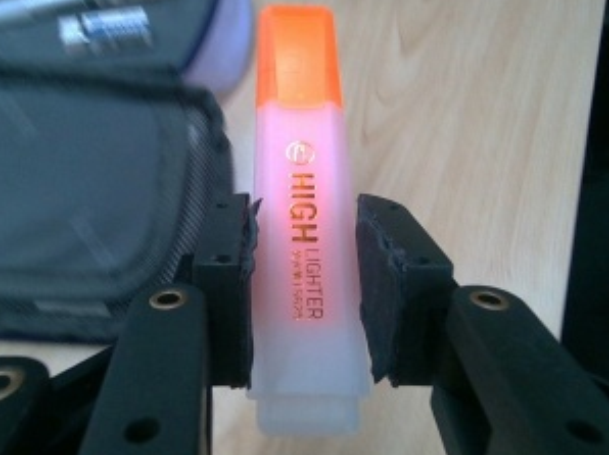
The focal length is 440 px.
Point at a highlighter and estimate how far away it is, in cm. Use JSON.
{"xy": [309, 366], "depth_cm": 8.8}
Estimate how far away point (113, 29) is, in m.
0.225
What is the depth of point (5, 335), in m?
0.163
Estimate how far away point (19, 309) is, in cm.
15.5
